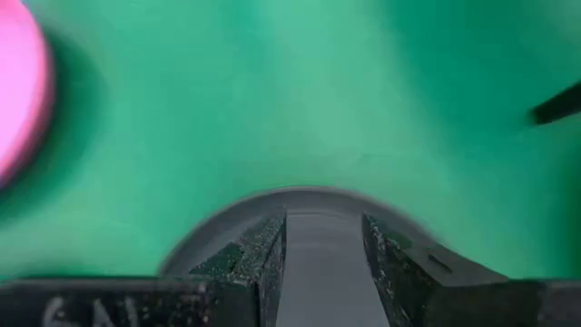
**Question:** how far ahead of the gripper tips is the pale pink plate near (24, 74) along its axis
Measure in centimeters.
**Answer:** 13 cm

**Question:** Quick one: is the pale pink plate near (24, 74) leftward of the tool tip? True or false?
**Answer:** True

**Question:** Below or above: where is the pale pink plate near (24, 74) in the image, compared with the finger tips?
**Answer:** Above

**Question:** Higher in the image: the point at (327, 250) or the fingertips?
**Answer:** The fingertips

